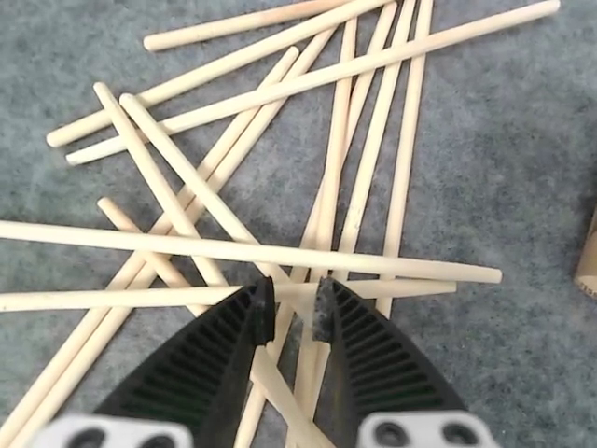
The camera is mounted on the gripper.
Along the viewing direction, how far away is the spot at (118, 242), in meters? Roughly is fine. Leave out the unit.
0.14
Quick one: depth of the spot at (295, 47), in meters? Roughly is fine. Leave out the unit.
0.17
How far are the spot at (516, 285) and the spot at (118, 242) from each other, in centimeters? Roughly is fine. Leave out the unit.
14
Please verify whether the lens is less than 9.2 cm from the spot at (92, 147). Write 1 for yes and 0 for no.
0
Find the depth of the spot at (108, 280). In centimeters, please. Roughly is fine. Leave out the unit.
15
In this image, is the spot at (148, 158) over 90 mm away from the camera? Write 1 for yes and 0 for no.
1
